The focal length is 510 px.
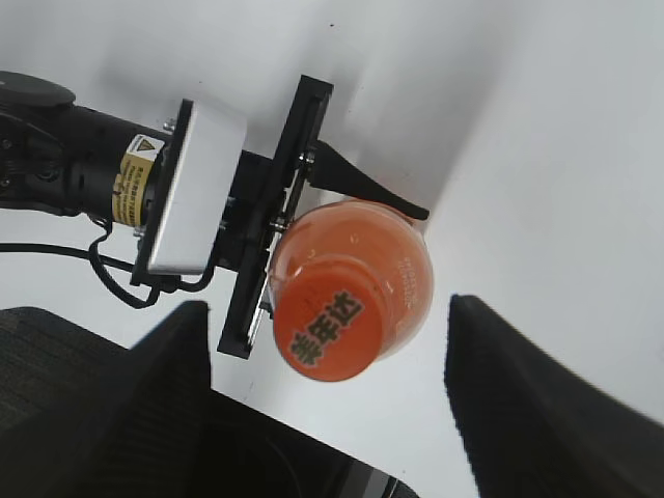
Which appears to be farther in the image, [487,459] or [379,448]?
[379,448]

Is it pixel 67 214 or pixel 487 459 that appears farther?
pixel 67 214

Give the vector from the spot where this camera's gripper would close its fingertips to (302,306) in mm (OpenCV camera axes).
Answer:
(-7, -6, 9)

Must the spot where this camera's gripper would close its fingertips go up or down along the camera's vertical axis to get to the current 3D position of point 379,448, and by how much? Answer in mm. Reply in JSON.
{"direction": "down", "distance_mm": 135}

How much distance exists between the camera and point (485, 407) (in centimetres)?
9.6

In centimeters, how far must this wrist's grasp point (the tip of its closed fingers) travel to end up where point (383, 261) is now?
4.4

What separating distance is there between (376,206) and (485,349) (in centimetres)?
10.5

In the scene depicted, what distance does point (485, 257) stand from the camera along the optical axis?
352 millimetres

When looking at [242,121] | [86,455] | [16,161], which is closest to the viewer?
[86,455]

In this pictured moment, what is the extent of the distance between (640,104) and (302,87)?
0.722ft

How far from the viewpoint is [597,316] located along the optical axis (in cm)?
34.7

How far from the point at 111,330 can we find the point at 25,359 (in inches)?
38.22

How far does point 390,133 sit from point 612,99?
143 mm

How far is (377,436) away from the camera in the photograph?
1.232ft

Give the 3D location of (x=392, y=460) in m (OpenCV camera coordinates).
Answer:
(0.043, 0.169, 0.376)

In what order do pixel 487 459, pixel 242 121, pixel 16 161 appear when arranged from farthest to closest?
pixel 16 161 > pixel 242 121 > pixel 487 459

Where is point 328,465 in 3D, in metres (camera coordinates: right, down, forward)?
(-0.006, 0.250, 0.544)

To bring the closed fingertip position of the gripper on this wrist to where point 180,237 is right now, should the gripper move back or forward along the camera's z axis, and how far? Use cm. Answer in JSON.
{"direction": "forward", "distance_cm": 8.0}

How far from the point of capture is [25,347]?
3.835 feet

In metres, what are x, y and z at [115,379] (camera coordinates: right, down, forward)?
(-0.036, 0.025, 0.084)

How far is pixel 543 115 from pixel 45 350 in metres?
1.194

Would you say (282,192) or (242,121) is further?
(282,192)

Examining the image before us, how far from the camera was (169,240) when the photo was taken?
20.0cm

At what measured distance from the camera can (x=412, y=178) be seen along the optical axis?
35.3cm

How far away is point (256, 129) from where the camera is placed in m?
0.363

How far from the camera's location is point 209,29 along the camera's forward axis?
36.0 centimetres

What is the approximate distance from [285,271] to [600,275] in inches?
10.33
